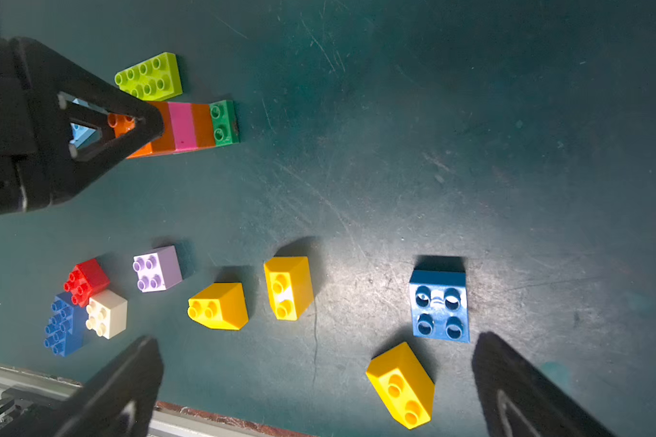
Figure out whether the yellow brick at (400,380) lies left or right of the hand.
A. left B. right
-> B
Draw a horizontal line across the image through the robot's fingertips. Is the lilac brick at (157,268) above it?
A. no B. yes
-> B
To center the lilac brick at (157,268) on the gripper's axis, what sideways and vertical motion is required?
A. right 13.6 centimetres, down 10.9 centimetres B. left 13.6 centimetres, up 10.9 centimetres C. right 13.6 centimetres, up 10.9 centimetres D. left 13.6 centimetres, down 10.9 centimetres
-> D
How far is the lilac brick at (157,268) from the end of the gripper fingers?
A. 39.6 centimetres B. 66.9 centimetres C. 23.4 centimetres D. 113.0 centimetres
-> C
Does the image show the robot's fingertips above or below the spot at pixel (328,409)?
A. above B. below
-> A
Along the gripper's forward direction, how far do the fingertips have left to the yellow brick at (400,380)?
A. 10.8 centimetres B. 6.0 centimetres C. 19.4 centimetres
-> B
